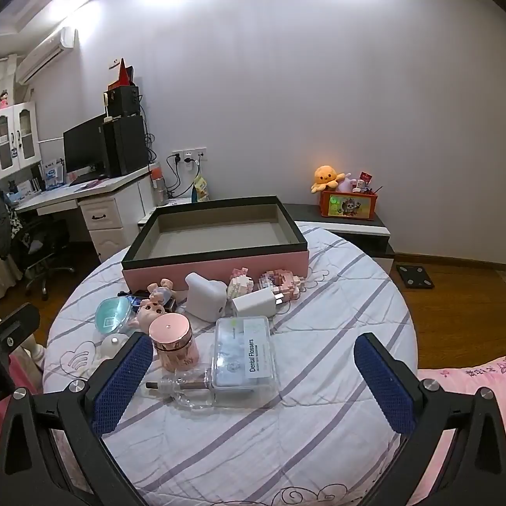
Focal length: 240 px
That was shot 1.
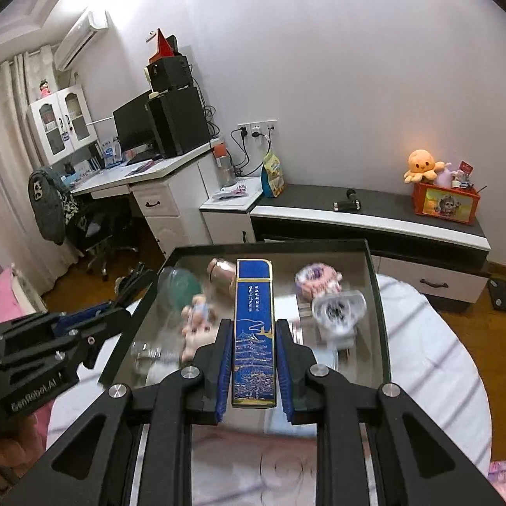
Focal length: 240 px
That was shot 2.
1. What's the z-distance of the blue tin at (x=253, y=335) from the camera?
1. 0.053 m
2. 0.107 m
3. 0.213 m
2
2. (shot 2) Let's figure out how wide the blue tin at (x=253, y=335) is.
0.018 m
